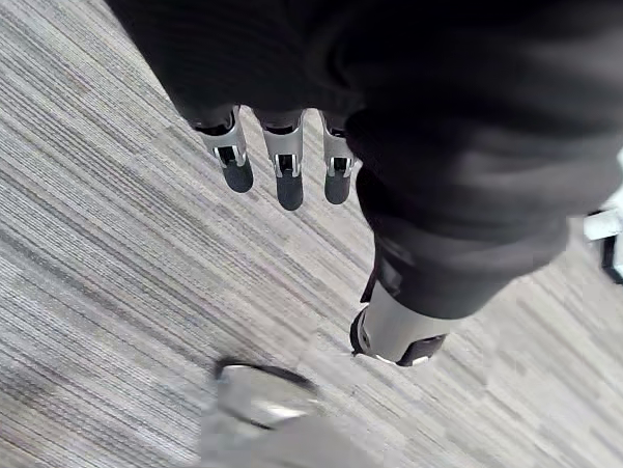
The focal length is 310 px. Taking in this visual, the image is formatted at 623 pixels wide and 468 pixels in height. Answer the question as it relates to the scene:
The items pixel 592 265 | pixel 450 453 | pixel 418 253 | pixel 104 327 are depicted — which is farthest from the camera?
pixel 592 265

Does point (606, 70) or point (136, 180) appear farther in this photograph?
point (136, 180)

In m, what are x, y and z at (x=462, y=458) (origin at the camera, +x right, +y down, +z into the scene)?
(0.331, 0.489, 0.647)

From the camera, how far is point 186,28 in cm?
6.8

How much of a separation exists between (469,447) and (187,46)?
2.855 ft

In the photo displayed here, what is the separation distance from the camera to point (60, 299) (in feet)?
1.430

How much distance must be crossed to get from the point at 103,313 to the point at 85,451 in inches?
6.89

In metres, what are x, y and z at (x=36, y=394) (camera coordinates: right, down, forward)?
(-0.346, 0.203, 0.402)

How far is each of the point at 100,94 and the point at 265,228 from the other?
0.334 m

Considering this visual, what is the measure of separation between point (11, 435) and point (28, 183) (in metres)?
0.323

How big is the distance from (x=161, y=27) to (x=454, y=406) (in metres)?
0.821

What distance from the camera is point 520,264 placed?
0.069m

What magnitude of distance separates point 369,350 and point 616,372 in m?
1.421

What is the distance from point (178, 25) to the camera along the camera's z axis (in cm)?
6.7

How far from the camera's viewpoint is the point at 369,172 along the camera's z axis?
0.070m

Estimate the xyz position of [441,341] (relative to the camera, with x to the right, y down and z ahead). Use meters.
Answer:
(0.041, 0.034, 0.096)

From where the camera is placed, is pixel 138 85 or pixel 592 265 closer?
pixel 138 85

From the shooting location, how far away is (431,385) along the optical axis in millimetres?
658

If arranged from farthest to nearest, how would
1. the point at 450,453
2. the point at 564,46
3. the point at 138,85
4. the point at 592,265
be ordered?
the point at 592,265, the point at 450,453, the point at 138,85, the point at 564,46

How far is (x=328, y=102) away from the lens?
0.082 metres

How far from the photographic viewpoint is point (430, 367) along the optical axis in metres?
0.668

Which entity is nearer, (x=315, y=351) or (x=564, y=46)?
(x=564, y=46)

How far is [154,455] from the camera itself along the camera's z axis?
0.435 metres
